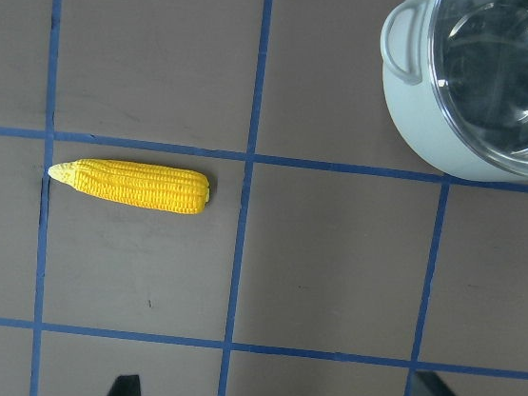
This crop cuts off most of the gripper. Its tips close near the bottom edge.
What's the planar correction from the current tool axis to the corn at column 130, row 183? 5.1 inches left and 2.7 inches up
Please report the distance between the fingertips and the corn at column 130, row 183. 14.4 inches
